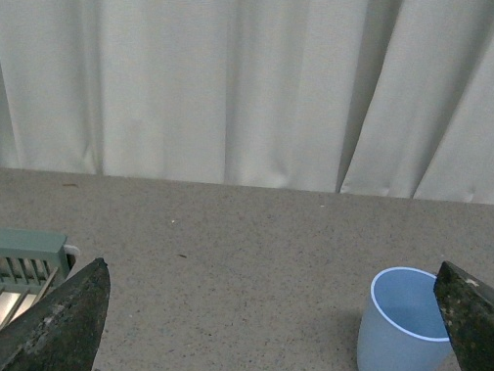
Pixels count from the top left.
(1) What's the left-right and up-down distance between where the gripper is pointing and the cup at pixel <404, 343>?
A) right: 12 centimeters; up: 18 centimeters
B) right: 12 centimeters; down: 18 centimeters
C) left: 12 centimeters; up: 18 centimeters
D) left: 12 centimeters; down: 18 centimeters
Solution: B
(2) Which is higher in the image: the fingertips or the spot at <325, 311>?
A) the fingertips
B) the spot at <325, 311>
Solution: A
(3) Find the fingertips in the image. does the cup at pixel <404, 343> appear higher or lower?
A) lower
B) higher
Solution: A
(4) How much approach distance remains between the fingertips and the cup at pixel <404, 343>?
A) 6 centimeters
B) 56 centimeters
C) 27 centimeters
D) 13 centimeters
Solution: D
